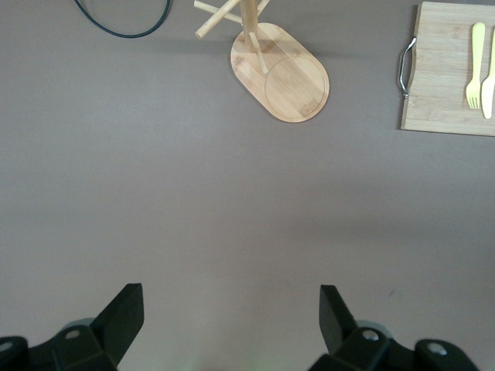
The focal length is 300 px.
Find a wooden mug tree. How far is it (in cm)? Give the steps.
Location: (288, 80)
Edges: (236, 75), (283, 31)
Apparent size = sqrt((283 - 236)^2 + (75 - 31)^2) = 64 px
Real size: about 12.5 cm
Distance from the camera = focal length * real size / apparent size = 300 * 12.5 / 64 = 58.6 cm
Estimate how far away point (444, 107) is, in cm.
58.9
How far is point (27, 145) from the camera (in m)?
0.636
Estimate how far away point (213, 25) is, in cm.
35.4
